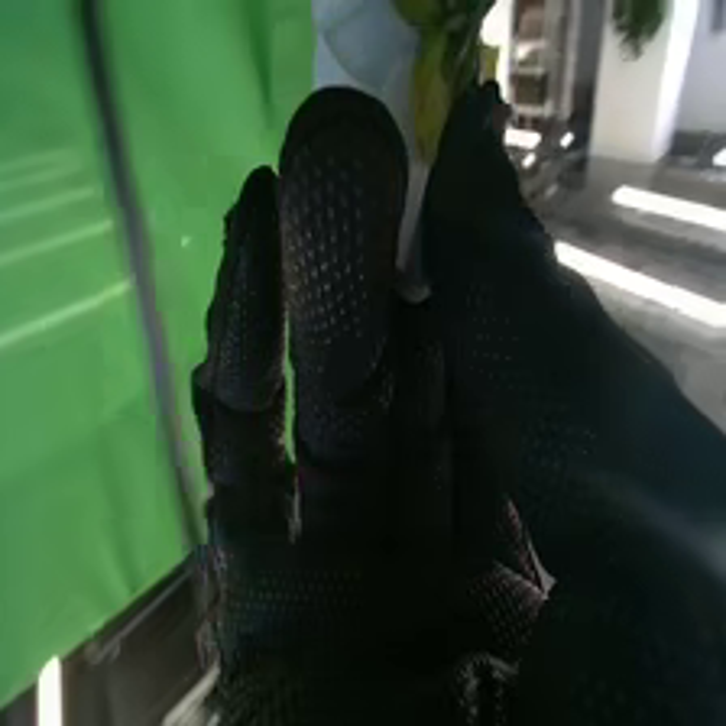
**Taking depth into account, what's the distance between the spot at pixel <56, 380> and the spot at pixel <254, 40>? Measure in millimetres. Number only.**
743

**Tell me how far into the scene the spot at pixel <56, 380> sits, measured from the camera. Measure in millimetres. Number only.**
943

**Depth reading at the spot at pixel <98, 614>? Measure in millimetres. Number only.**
1131

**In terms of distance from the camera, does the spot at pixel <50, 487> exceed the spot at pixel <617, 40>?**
Nope.

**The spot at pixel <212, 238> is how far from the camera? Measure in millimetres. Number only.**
1116

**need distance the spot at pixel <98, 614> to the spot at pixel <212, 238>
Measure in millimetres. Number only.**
750

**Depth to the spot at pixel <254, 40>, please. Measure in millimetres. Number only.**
1062

